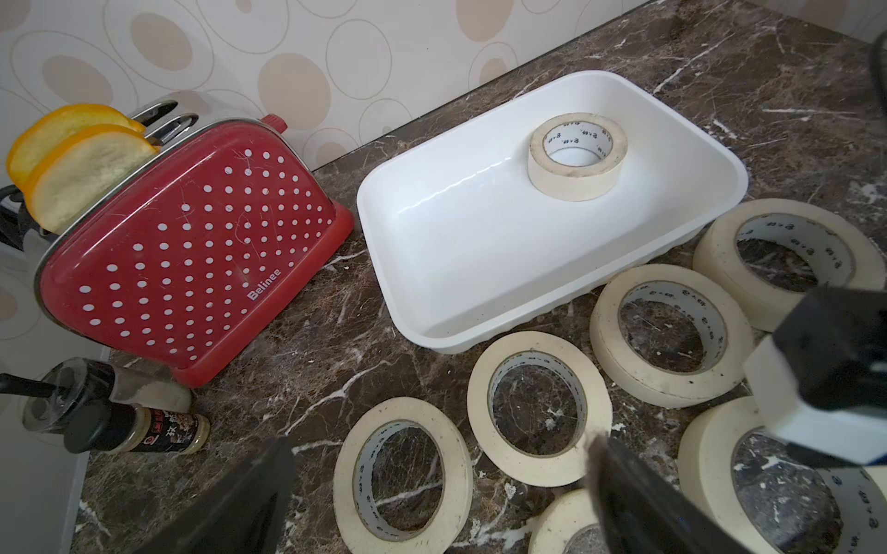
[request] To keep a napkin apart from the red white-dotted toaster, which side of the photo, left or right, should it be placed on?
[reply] right
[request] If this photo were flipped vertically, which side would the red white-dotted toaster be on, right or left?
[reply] left
